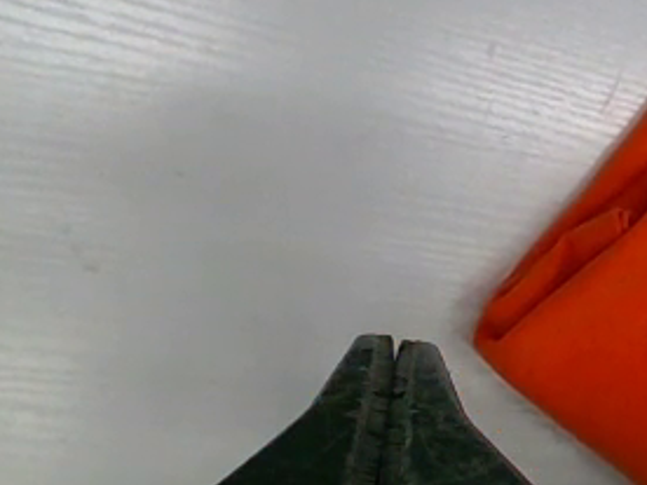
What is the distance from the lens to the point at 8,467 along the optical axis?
298 mm

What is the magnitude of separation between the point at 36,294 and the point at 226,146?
0.240ft

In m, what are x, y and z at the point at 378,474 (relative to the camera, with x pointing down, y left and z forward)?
(0.023, -0.005, 0.089)

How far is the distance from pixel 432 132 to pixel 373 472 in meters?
0.222

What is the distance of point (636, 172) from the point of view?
310 millimetres

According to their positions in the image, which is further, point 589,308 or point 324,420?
point 589,308

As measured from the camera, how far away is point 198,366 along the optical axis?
0.302 meters

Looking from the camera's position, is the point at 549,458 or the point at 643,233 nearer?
the point at 643,233

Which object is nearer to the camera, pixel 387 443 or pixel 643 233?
pixel 387 443

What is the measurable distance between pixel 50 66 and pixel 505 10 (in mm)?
143

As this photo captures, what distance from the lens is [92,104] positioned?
28.5 centimetres

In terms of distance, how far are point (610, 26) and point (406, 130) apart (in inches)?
3.14

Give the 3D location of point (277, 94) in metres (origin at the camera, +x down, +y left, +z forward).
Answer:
(-0.046, 0.014, 0.292)

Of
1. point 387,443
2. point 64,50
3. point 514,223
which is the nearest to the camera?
point 387,443

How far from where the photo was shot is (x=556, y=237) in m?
0.310

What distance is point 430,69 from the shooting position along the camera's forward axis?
0.298m

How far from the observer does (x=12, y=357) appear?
0.293 meters

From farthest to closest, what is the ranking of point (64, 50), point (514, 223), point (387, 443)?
point (514, 223)
point (64, 50)
point (387, 443)

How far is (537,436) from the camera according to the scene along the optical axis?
1.067ft

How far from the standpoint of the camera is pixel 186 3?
0.931 feet

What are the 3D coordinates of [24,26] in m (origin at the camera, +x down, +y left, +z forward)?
(-0.063, 0.086, 0.279)

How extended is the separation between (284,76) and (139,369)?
0.339 ft
